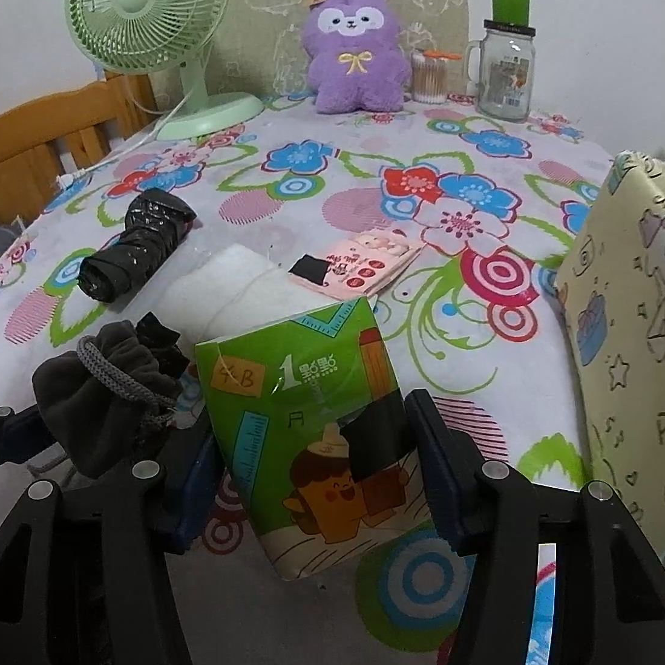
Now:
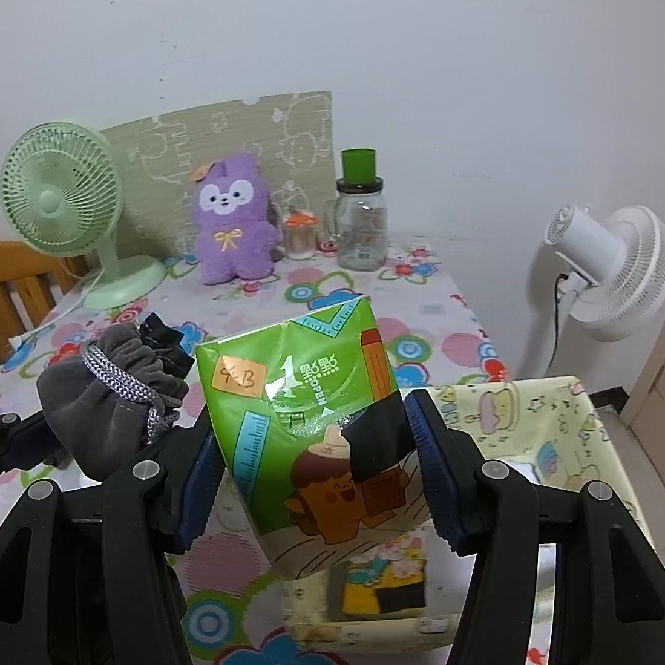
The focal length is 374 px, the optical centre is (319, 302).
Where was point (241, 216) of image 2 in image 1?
[371, 39]
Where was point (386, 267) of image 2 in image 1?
[531, 123]
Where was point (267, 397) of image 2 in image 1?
moved
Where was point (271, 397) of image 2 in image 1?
moved
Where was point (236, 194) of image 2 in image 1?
[365, 19]
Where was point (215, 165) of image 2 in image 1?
out of view
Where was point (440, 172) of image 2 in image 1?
[575, 48]
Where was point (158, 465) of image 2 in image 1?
on the gripper
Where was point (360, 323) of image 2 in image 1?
moved
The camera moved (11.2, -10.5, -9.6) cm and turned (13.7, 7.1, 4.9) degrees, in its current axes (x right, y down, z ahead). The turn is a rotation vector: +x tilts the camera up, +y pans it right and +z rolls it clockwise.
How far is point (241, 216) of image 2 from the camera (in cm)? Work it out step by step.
Match in image 1: (371, 39)
Lens distortion: too large to triangulate
Estimated depth ≈ 56.5 cm
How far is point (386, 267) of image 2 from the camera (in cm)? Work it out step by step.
Match in image 1: (531, 123)
Lens distortion: too large to triangulate
Estimated depth ≈ 59.0 cm
